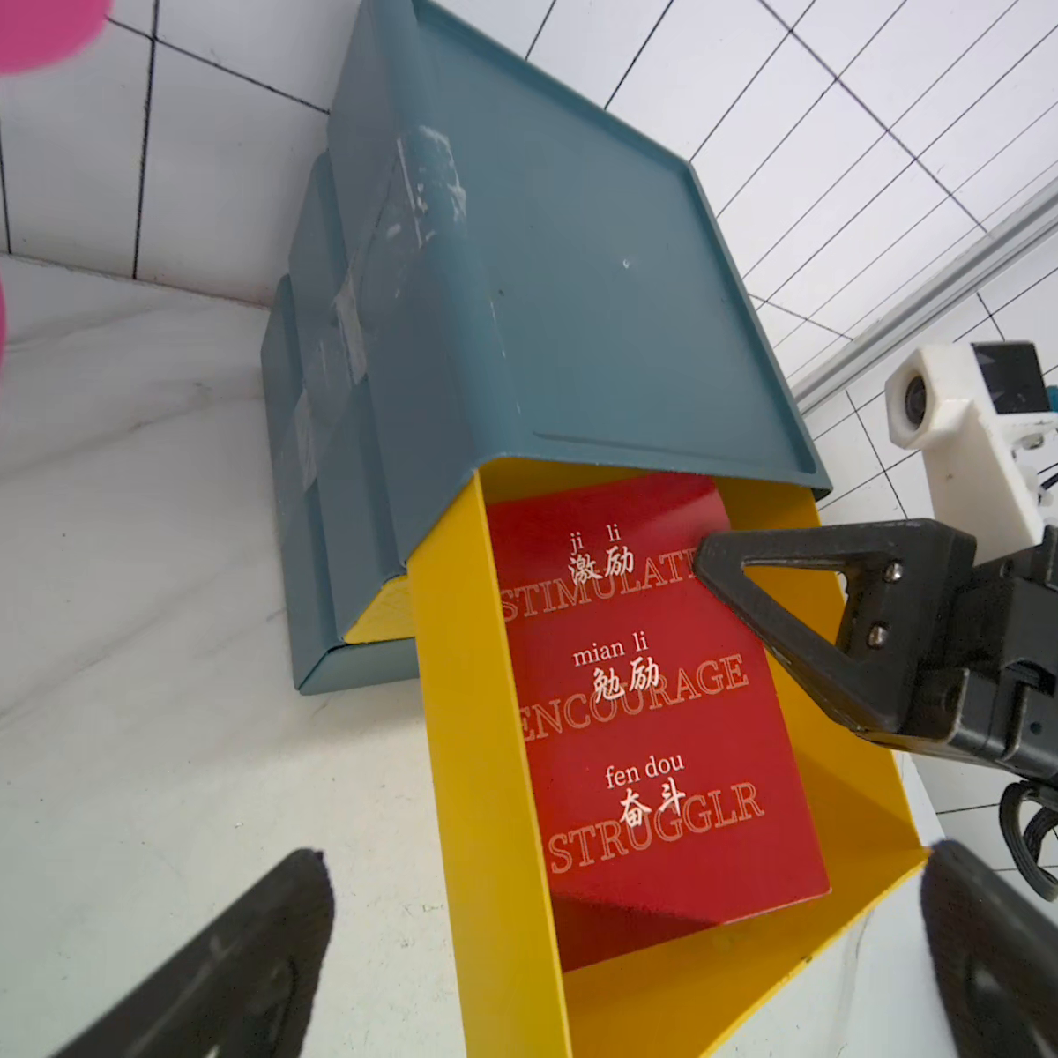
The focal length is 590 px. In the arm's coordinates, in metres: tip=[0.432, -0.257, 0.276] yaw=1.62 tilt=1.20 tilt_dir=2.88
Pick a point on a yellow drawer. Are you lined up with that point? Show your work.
Yellow drawer: pixel (467, 733)
Spot straight below the gripper: (249, 944)
Error right in the image: about 0.007 m
Error up in the image: about 0.040 m
Image right, in the arm's axes = (cos(yaw), sin(yaw)) = (cos(1.62), sin(1.62)) = (-0.049, 0.999)
Image up, in the arm's axes = (-sin(yaw), cos(yaw)) = (-0.999, -0.049)
Move = error right * image right + error up * image up = 0.007 * (-0.049, 0.999) + 0.040 * (-0.999, -0.049) = (-0.040, 0.005) m
Goal = tip + move = (0.432, -0.257) + (-0.040, 0.005) = (0.392, -0.252) m
Length of the move = sqrt((-0.040)^2 + 0.005^2) = 0.040 m
Lined up (within 0.02 m)? 0.040 >= 0.02, so no
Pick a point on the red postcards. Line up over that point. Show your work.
Red postcards: pixel (642, 696)
Spot straight below the gripper: (249, 944)
Error right in the image: about 0.062 m
Error up in the image: about 0.059 m
Image right, in the arm's axes = (cos(yaw), sin(yaw)) = (cos(1.62), sin(1.62)) = (-0.049, 0.999)
Image up, in the arm's axes = (-sin(yaw), cos(yaw)) = (-0.999, -0.049)
Move = error right * image right + error up * image up = 0.062 * (-0.049, 0.999) + 0.059 * (-0.999, -0.049) = (-0.062, 0.059) m
Goal = tip + move = (0.432, -0.257) + (-0.062, 0.059) = (0.370, -0.198) m
Length of the move = sqrt((-0.062)^2 + 0.059^2) = 0.086 m
Lined up to begin with (within 0.02 m)? 0.086 >= 0.02, so no
